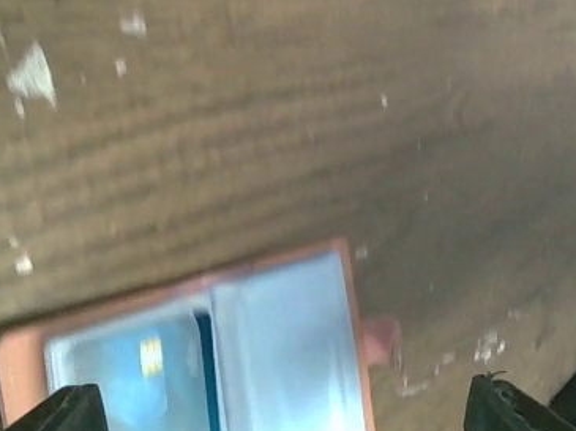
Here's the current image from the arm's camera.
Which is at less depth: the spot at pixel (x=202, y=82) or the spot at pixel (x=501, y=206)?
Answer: The spot at pixel (x=202, y=82)
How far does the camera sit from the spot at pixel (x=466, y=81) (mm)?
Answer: 366 mm
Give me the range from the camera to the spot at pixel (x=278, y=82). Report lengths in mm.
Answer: 262 mm
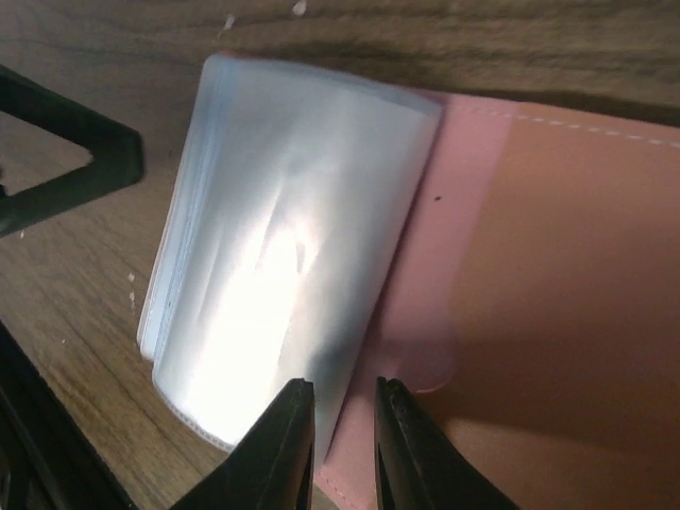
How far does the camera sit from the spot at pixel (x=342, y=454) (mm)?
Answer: 107 mm
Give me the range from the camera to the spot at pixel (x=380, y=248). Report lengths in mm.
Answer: 90 mm
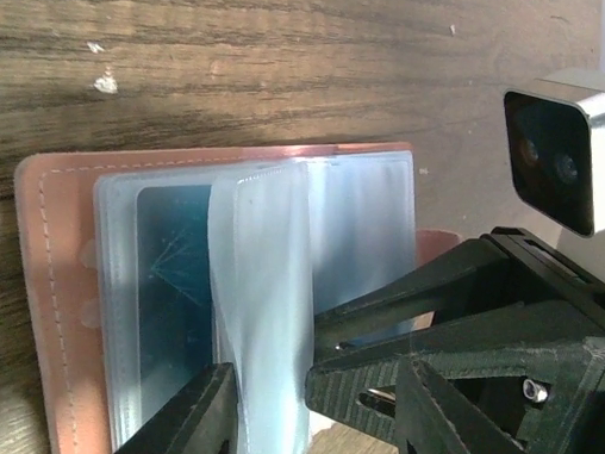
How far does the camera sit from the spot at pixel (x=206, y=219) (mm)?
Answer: 127 mm
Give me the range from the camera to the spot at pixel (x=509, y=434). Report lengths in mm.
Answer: 136 mm
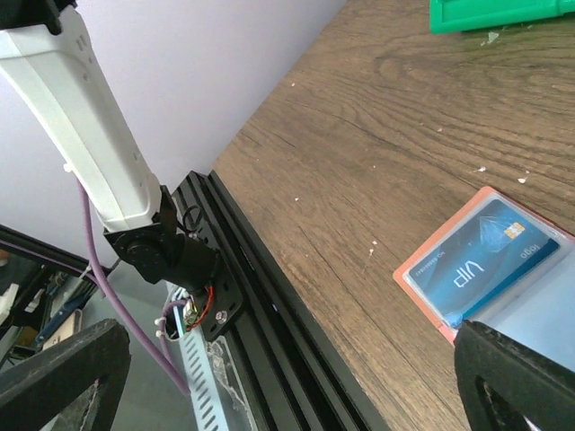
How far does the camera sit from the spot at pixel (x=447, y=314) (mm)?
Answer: 244 mm
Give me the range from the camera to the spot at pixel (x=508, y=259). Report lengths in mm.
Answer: 234 mm
